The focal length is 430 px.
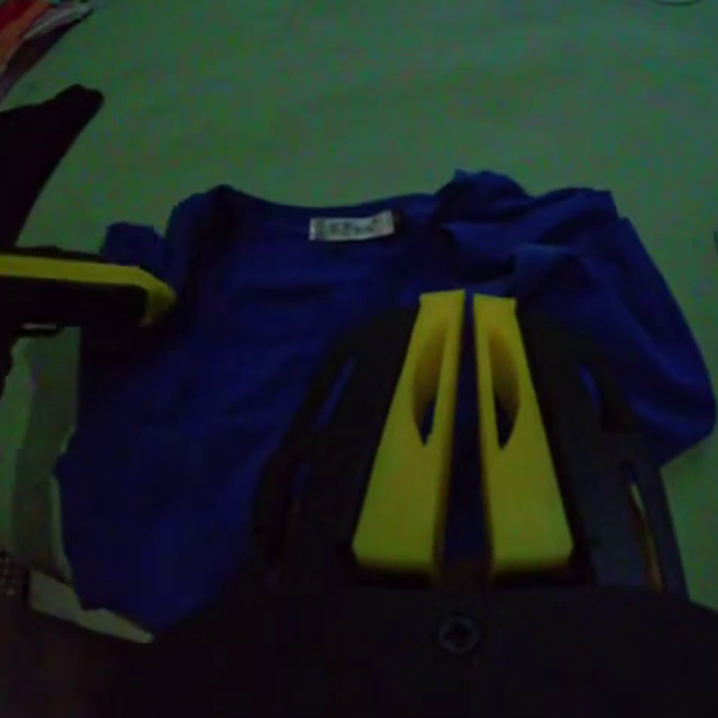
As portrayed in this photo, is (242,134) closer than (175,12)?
Yes

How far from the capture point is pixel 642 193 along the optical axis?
0.553 m

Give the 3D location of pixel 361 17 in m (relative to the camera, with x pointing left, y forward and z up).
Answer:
(0.040, 0.816, 0.785)

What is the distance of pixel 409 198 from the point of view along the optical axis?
57.4cm

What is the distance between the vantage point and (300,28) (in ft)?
2.696

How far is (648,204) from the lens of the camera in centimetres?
54.5

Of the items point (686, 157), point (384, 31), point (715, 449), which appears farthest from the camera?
point (384, 31)

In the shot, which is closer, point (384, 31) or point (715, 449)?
point (715, 449)

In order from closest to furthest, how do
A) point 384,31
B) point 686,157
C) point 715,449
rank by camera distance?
point 715,449 < point 686,157 < point 384,31

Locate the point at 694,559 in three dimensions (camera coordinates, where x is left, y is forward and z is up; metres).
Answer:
(-0.379, 0.377, -0.256)

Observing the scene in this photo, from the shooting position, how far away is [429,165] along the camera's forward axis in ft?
2.007

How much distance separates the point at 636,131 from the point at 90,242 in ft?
3.271

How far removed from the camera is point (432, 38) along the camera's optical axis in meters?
0.755

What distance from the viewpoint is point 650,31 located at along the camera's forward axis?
734 mm

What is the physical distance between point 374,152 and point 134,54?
82.4 centimetres

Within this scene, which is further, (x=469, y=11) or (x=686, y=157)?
(x=469, y=11)

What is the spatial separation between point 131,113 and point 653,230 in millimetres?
1036

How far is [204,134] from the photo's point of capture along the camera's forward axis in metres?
0.709

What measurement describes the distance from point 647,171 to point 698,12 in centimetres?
98.4

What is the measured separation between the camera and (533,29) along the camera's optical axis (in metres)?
0.751

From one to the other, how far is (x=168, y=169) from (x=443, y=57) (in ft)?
1.884

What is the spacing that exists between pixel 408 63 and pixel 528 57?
26.1 centimetres

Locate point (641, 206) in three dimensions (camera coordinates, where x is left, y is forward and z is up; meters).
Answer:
(-0.437, 0.547, 0.240)
